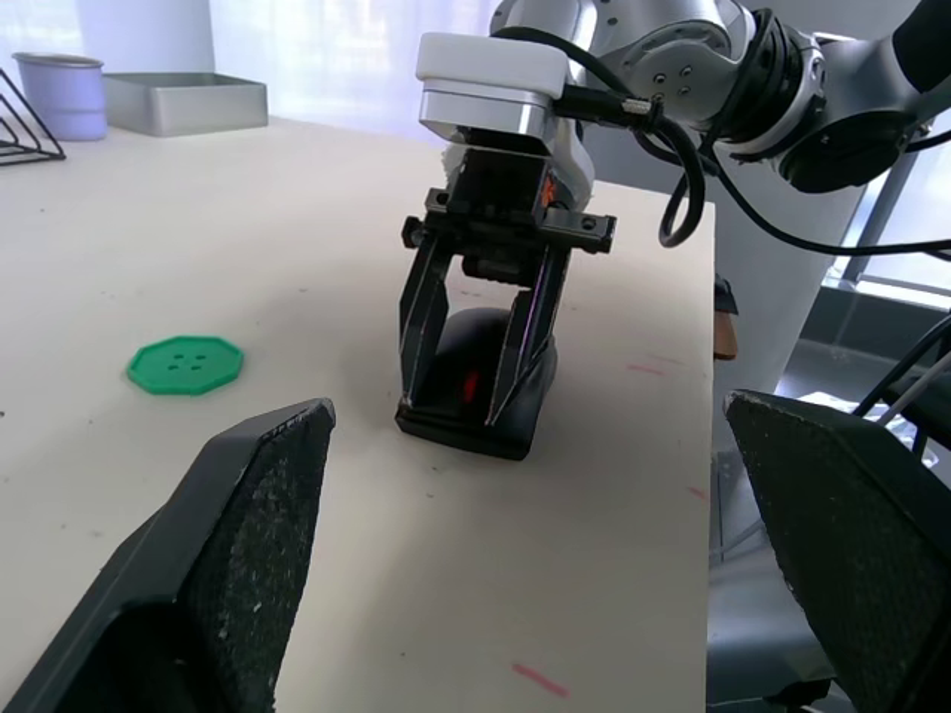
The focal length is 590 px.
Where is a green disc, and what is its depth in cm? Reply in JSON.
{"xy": [180, 364], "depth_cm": 26.9}
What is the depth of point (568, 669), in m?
0.163
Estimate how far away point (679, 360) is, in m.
0.347
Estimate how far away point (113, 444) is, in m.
0.220
